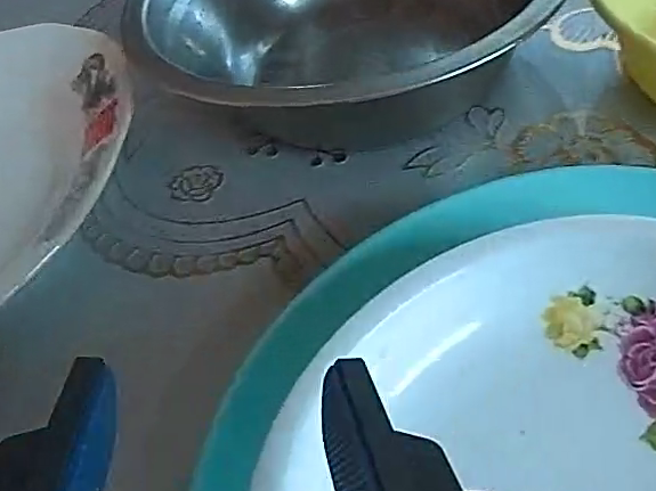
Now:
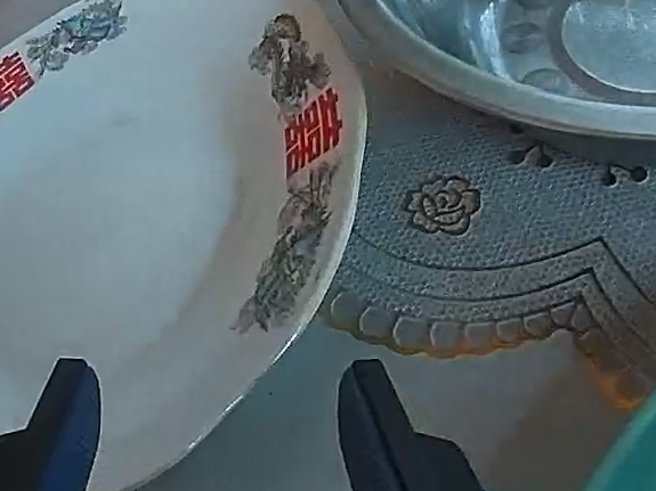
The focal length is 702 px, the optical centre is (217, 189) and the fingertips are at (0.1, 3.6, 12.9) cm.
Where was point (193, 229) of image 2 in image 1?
[21, 204]
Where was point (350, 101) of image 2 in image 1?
[124, 106]
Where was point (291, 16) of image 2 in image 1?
[100, 54]
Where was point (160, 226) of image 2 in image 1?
out of view
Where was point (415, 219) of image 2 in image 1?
[175, 193]
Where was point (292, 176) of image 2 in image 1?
[83, 156]
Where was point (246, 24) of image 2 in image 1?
[72, 61]
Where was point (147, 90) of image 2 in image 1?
[0, 109]
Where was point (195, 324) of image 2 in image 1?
[13, 262]
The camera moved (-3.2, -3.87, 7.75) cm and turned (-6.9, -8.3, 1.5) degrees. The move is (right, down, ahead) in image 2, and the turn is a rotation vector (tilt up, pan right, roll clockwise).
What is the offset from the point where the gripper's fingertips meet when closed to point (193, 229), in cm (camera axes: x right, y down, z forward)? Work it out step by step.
In image 1: (21, 204)
Lens distortion: small
Corrected for the turn = (21, 204) rotated by (6.9, 8.3, -1.5) degrees = (126, 124)
Disparity in y = 124 - 229 = -105 px
Pixels from centre = 124 - 189 = -65 px
Depth = (focal length × move down - pixels from centre × move ahead) / disparity = (702 × (-3.87) - (-65) × 7.75) / (-105) = (-2716.74 - (-503.75)) / (-105) = -2212.99 / (-105) = 21.1 cm
Right of the camera = (x - centre x) × depth / focal length = (193 - 217) × 21.1 / 702 = -0.7 cm
Down from the camera = (y - centre y) × depth / focal length = (229 - 189) × 21.1 / 702 = 1.2 cm
From the fingertips = (right, down, depth) - fingertips = (-0.7, 1.2, 21.1) - (0.1, 3.6, 12.9) = (-0.8, -2.4, 8.2) cm
Between the fingers? no
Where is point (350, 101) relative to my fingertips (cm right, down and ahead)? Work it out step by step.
In image 1: (124, 106)
Lens distortion: small
Corrected for the turn = (124, 106) rotated by (6.9, 8.3, -1.5) degrees = (222, 21)
Disparity in x = 222 - 350 = -128 px
Pixels from centre = 222 - 217 = 5 px
Depth = (focal length × move right - pixels from centre × move ahead) / disparity = (702 × (-3.2) - 5 × 7.75) / (-128) = (-2246.4 - 38.75) / (-128) = -2285.15 / (-128) = 17.9 cm
Right of the camera = (x - centre x) × depth / focal length = (350 - 217) × 17.9 / 702 = 3.4 cm
Down from the camera = (y - centre y) × depth / focal length = (101 - 189) × 17.9 / 702 = -2.2 cm
From the fingertips = (right, down, depth) - fingertips = (3.4, -2.2, 17.9) - (0.1, 3.6, 12.9) = (3.3, -5.8, 5.0) cm
Between the fingers? no
